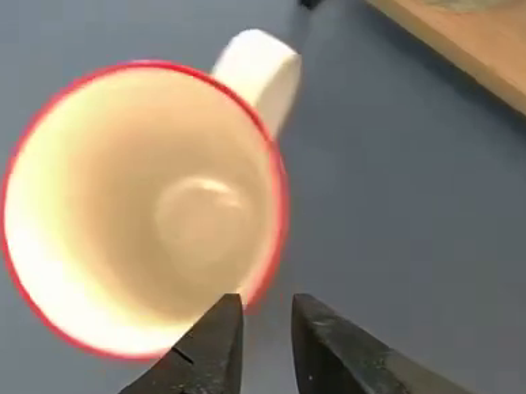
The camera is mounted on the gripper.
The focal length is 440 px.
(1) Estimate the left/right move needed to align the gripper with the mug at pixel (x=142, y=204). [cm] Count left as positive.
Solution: 4.7
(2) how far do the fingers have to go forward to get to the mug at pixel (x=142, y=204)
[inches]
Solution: 2.9
